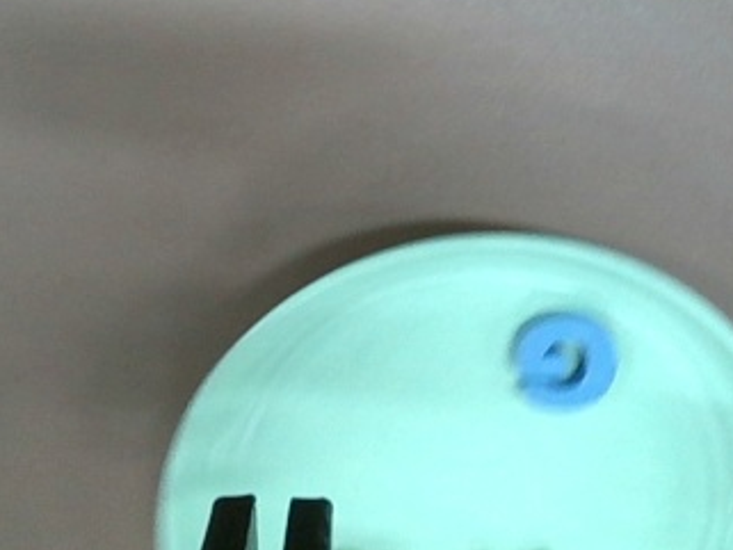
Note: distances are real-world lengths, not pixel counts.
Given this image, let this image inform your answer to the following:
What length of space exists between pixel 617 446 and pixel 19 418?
0.645 ft

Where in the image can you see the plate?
(670, 475)

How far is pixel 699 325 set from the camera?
26.4 cm

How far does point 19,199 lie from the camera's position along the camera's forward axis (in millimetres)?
270

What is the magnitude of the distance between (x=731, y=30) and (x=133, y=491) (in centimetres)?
23.9

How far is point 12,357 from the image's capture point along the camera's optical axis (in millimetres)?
287

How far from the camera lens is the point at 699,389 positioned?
0.281m

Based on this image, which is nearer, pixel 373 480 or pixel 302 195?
pixel 302 195

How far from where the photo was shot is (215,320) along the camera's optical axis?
0.927 feet

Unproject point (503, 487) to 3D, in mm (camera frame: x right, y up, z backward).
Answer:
(44, -69, -295)

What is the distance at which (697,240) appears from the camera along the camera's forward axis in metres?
0.274

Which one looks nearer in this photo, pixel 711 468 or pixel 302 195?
pixel 302 195

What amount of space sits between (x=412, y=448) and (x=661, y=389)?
0.081 meters

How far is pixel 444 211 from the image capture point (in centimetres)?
27.2

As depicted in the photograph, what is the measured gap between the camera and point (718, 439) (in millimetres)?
286

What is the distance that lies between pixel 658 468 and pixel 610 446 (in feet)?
0.058

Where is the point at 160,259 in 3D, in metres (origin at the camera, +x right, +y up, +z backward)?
(-0.065, 0.005, -0.276)
